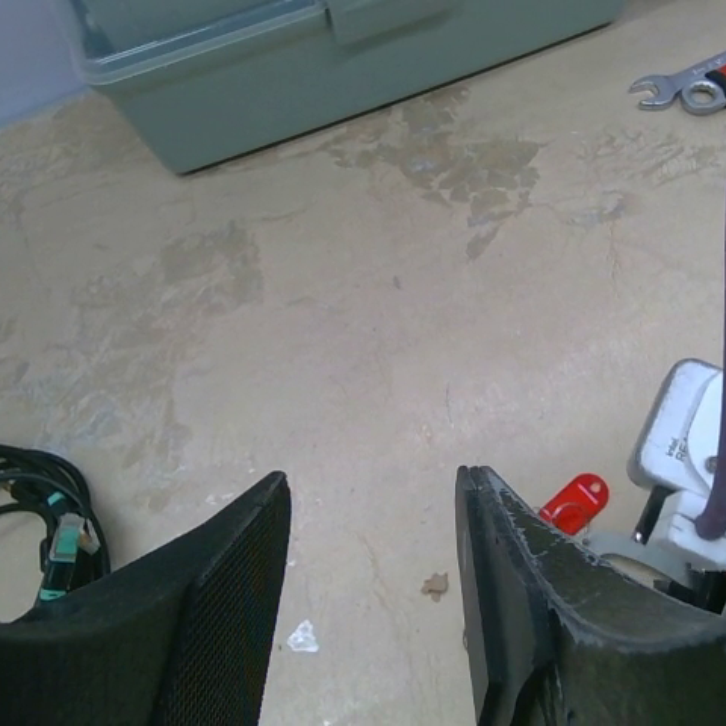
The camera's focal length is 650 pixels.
The horizontal direction the toolbox at (226, 74) must move in the image to reach the red-tagged key at (578, 502) is right.
Sliding the red-tagged key at (578, 502) over to the toolbox at (226, 74) would move it in the image in this vertical direction: up.
